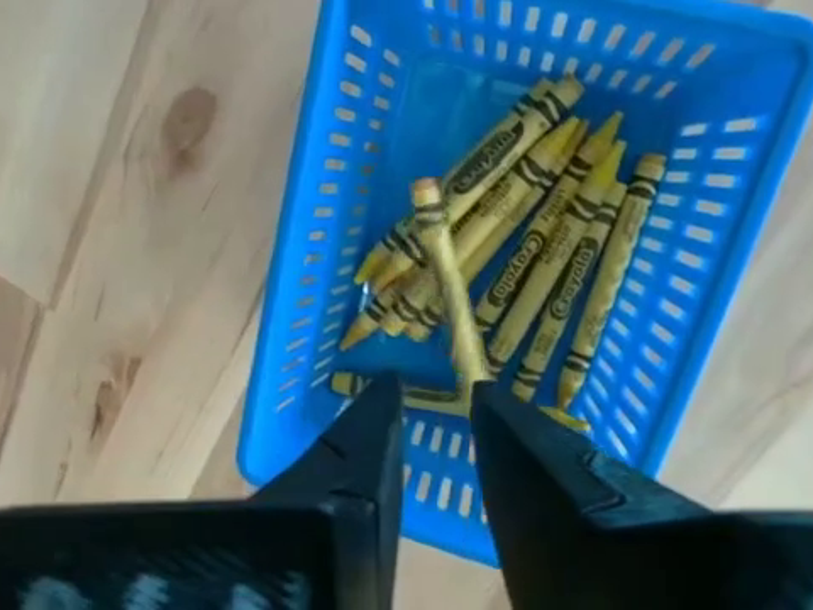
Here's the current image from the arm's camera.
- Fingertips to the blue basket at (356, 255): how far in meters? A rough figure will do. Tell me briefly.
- About 0.10 meters from the blue basket at (356, 255).
